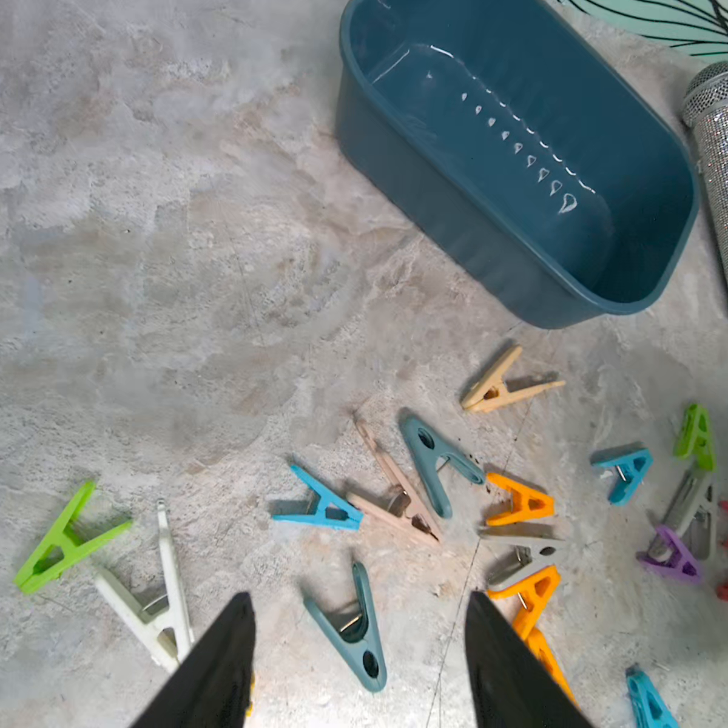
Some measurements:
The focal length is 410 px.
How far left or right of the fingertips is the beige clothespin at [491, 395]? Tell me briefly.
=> Approximately 8.5 centimeters to the right.
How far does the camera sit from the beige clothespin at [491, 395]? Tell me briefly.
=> Estimated at 26.4 centimeters.
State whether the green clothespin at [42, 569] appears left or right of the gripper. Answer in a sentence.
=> The answer is left.
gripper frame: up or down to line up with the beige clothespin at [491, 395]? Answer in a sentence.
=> To aim directly at the beige clothespin at [491, 395], the end effector must shift, in its own frame, down.
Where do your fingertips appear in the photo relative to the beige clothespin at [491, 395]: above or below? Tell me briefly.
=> The fingertips appear below the beige clothespin at [491, 395] in the photo.
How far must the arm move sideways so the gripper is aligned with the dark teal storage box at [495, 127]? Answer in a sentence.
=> My estimate is 10.7 centimeters to the right.
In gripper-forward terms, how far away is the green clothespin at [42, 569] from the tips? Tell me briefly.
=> 6.6 centimeters from the fingertips.
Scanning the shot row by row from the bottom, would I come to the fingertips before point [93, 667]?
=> No.
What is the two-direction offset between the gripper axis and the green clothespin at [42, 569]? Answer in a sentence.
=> It's 14.6 centimeters to the left and 7.3 centimeters down.
